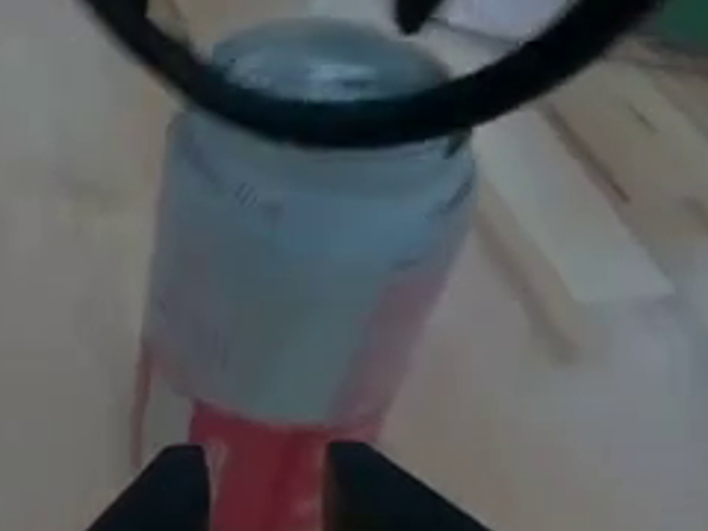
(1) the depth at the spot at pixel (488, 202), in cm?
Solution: about 39.0 cm
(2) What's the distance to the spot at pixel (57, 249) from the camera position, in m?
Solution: about 0.317 m
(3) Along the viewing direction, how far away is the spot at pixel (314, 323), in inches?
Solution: about 7.9 in
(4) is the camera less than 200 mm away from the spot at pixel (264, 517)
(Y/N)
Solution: N
